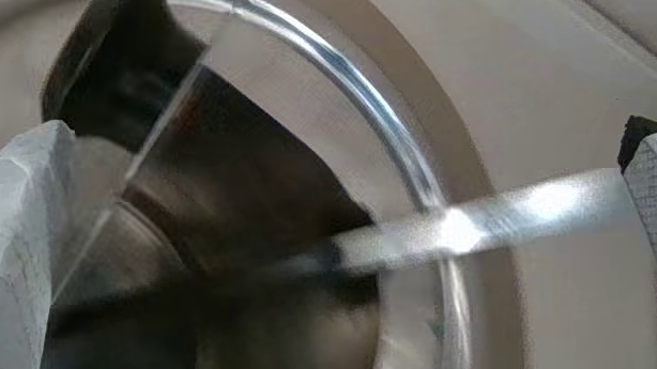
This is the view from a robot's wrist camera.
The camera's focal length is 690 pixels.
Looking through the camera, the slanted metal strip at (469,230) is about 31.9 cm away.
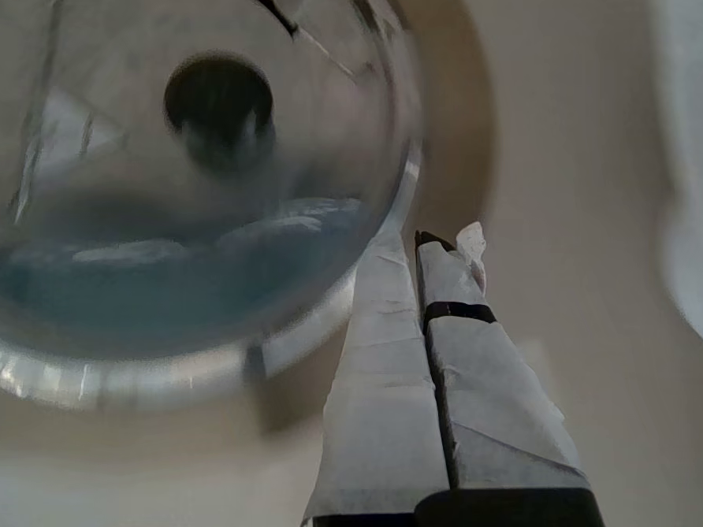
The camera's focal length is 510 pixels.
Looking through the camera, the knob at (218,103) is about 23.5 cm away.
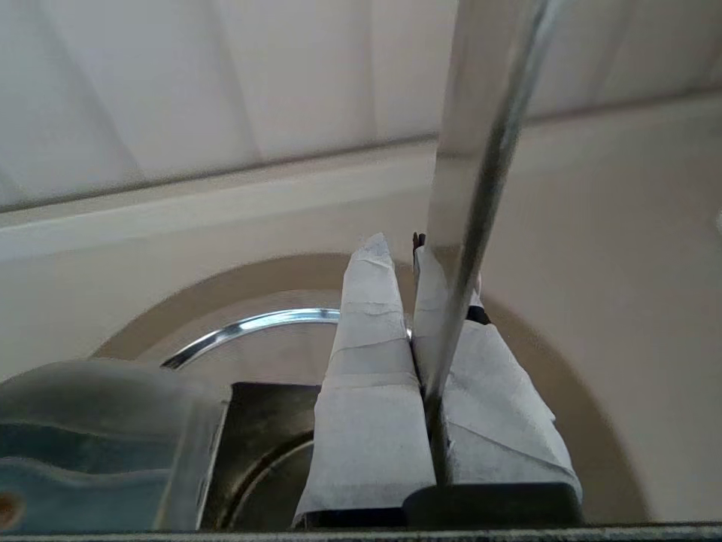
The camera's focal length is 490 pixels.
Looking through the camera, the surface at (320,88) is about 28.8 cm away.
